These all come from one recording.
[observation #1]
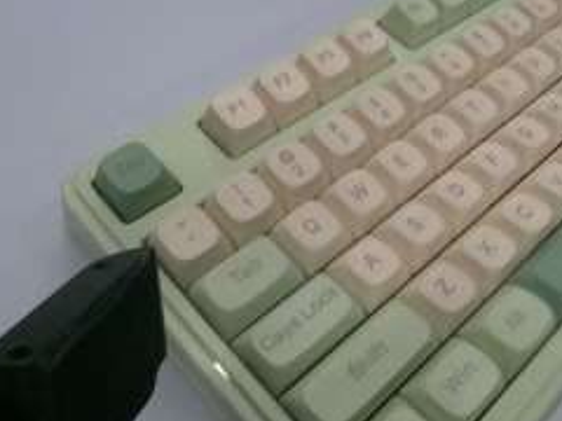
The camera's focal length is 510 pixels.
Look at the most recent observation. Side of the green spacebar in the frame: right.
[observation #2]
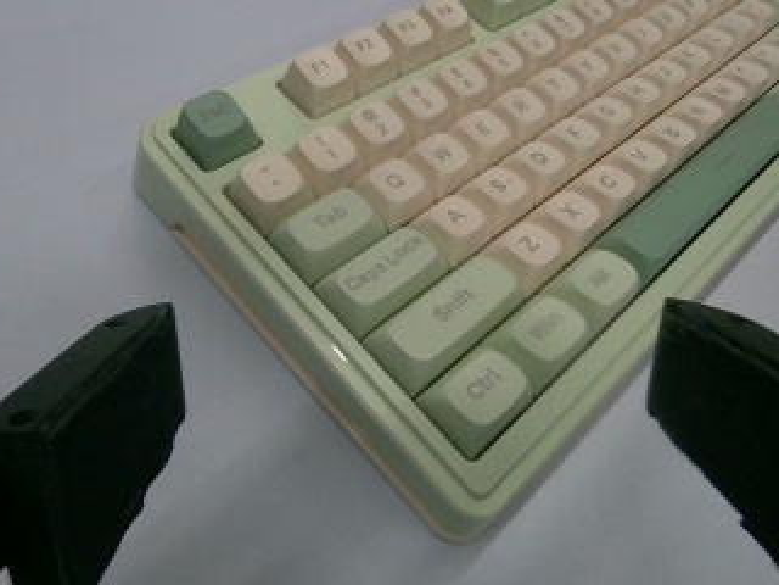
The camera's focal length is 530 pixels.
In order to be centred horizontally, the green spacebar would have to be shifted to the left.
